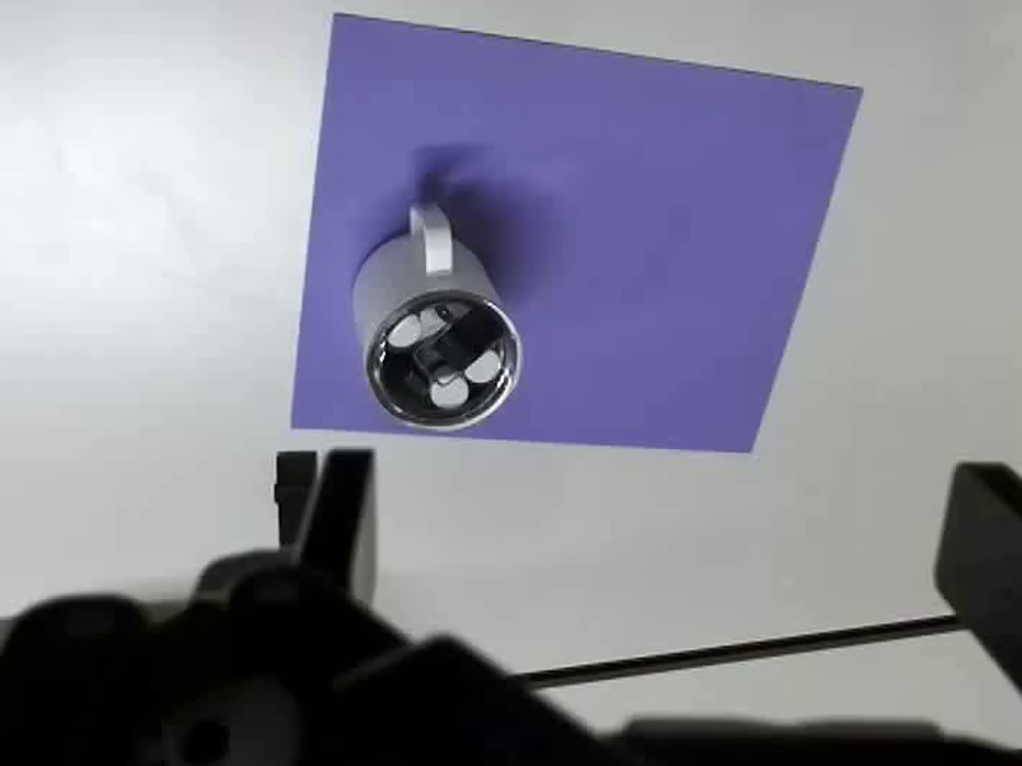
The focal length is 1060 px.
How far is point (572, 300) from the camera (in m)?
0.678
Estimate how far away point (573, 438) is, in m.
0.727
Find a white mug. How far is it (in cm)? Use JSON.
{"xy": [438, 337], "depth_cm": 58.1}
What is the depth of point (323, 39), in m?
0.577
